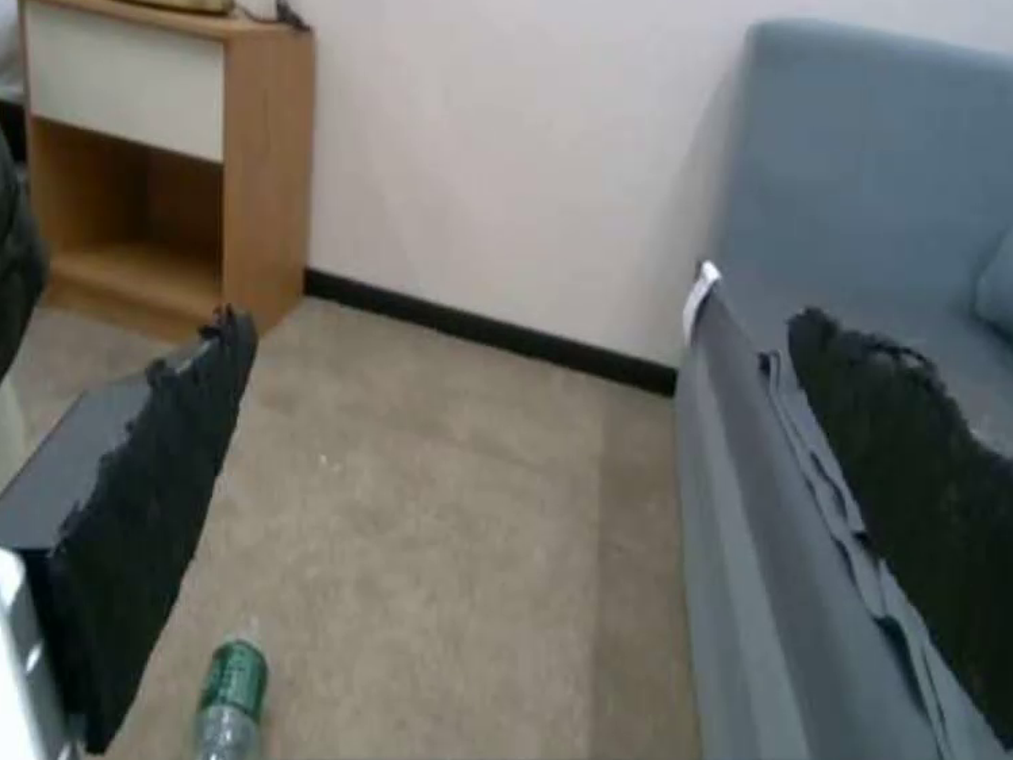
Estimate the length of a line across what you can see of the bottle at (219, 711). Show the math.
Physical span ≈ 5.7 cm
Endpoints: (197, 709), (261, 716)
Apparent span = √((261 − 197)² + (716 − 709)²) = 64 px
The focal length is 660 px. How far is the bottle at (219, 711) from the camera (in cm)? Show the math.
Distance = focal length × physical span / apparent span = 660 × 5.7 / 64 = 58.8 cm
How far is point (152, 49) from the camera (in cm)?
108.0
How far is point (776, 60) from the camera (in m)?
1.064
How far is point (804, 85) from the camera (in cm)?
105.5
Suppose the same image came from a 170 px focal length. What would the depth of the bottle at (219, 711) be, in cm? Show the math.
Distance = focal length × physical span / apparent span = 170 × 5.7 / 64 = 15.1 cm
